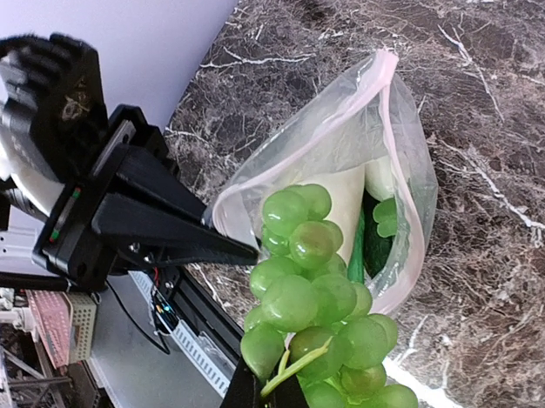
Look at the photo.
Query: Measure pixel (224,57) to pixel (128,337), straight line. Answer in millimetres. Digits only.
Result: 649
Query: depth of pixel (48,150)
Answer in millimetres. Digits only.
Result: 75
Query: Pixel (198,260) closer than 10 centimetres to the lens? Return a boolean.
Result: false
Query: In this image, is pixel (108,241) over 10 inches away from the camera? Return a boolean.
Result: false
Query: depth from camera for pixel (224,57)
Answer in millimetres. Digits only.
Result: 560
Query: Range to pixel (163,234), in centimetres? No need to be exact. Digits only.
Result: 13
